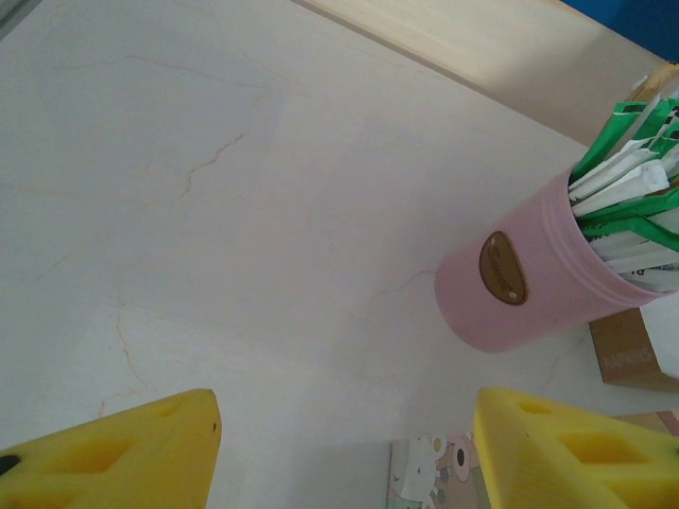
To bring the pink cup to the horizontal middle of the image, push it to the left.
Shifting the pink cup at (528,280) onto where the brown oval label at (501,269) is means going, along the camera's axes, 1.2 cm left, 0.7 cm up and 1.9 cm forward.
